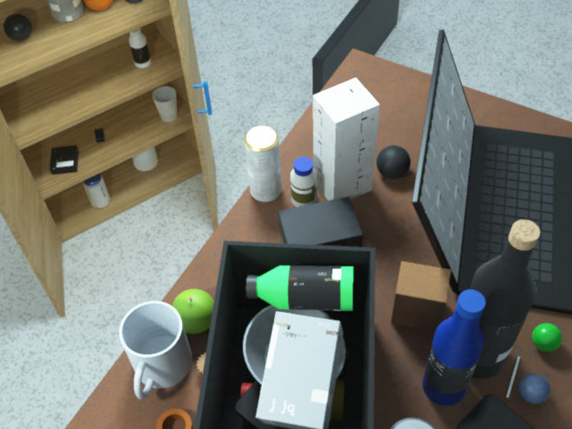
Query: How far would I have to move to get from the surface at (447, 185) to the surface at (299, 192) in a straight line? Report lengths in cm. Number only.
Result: 23.4
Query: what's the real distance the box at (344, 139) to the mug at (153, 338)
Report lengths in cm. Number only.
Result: 40.6
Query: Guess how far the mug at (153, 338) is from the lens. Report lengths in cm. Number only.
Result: 108.2
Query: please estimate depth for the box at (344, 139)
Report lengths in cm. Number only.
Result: 110.0
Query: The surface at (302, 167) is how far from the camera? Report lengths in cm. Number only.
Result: 115.8
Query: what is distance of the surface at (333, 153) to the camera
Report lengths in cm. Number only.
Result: 111.9
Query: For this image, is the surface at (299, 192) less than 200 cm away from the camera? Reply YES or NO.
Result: YES
